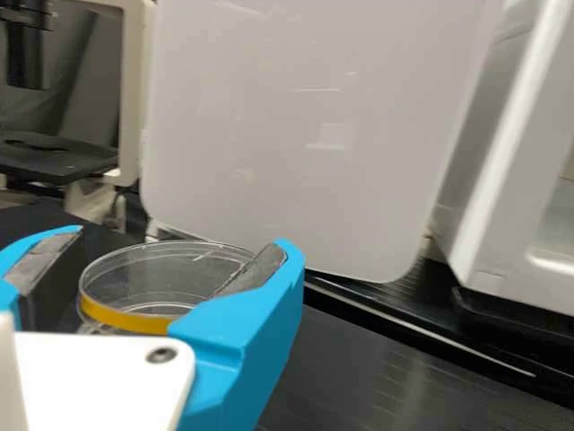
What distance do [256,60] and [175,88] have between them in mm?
77

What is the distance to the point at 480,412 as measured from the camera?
0.240 m

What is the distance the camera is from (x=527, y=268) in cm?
28.6

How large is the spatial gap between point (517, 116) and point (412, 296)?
0.173m

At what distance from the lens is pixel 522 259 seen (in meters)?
0.285

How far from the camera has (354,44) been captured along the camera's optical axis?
307 millimetres

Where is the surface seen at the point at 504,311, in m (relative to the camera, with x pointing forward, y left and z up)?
(0.300, -0.161, -0.071)

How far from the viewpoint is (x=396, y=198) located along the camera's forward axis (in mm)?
331

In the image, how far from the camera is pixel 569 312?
0.285m

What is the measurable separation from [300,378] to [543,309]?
199 millimetres

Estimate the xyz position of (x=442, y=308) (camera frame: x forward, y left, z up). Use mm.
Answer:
(356, -137, -83)

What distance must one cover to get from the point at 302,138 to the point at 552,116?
17.5 centimetres

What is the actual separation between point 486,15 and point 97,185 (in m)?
0.456

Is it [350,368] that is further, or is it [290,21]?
[290,21]

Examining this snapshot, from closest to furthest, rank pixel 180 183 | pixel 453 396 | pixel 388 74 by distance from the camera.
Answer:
pixel 453 396, pixel 388 74, pixel 180 183

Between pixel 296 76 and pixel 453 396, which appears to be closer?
pixel 453 396

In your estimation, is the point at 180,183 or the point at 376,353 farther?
the point at 180,183

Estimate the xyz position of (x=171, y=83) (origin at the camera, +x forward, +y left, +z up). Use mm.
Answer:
(348, 98, 112)

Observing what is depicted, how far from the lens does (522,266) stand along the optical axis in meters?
0.286

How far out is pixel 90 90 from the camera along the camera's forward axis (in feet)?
2.567

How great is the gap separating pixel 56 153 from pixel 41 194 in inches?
2.09

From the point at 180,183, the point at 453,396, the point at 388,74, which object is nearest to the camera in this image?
the point at 453,396

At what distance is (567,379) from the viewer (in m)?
0.293
